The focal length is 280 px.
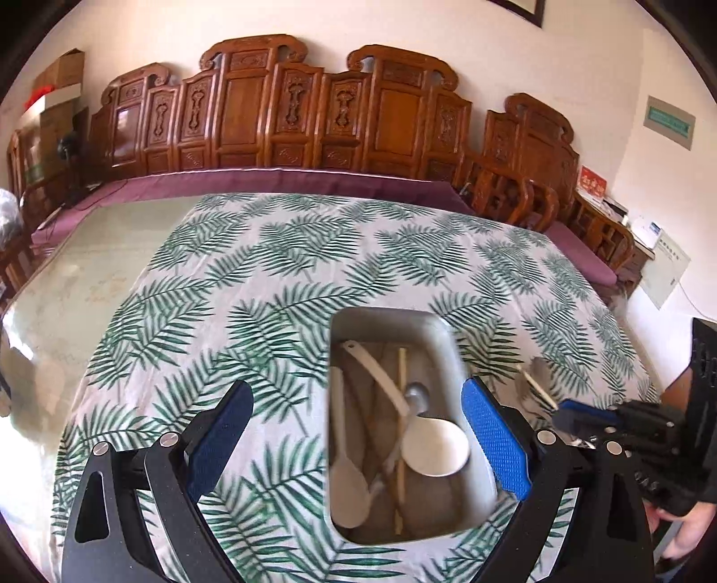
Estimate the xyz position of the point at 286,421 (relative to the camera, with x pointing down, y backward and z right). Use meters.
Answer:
(0.105, -0.229, -0.065)

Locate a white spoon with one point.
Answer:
(347, 485)

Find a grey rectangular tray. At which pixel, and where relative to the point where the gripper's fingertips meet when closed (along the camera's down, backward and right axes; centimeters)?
(381, 314), offset (-2.5, -14.6, 2.4)

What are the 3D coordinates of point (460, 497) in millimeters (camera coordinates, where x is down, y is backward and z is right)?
(172, -191, 91)

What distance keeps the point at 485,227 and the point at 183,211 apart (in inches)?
27.87

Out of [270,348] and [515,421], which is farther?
[270,348]

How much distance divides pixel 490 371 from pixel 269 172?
1.063m

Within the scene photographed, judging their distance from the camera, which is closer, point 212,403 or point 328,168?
point 212,403

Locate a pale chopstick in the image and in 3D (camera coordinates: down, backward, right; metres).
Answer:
[401,426], at (0.114, -0.240, 0.041)

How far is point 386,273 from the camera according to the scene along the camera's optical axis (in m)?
0.412

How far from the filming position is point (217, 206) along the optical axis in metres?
0.509

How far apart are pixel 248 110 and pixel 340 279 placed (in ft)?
3.637

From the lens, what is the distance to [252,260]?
39.0 centimetres

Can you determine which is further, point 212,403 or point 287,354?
point 287,354

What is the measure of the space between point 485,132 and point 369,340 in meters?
1.342

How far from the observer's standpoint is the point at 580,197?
1.146 meters

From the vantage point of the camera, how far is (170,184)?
0.873 m

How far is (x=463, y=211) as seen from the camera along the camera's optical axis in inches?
37.93

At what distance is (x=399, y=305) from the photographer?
0.362 m

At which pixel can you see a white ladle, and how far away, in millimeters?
[435,444], 211 millimeters

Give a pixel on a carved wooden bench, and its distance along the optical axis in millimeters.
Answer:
(314, 112), 985 millimeters

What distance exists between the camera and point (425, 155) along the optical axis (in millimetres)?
1119

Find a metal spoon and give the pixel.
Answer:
(417, 395)
